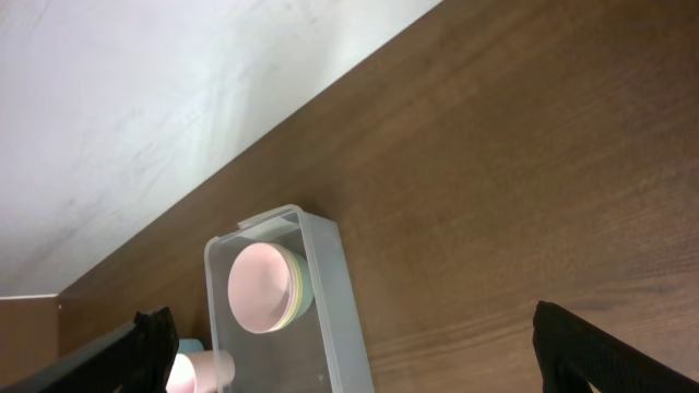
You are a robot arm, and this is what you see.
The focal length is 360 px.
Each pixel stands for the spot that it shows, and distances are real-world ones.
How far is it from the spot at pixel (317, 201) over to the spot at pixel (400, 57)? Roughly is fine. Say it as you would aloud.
Two hundred forty-three millimetres.
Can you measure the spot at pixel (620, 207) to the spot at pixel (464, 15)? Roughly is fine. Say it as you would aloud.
Two hundred ninety-nine millimetres.
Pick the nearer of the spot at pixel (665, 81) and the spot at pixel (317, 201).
The spot at pixel (665, 81).
